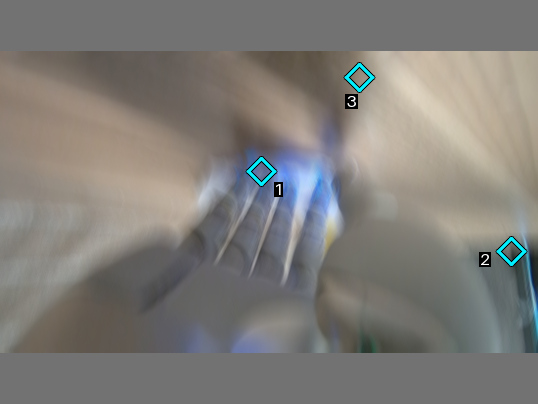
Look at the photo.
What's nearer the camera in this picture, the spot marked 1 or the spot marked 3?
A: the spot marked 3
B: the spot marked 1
A
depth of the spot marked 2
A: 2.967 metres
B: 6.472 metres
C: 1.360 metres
C
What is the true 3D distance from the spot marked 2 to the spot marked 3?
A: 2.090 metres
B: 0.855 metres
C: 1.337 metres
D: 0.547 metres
A
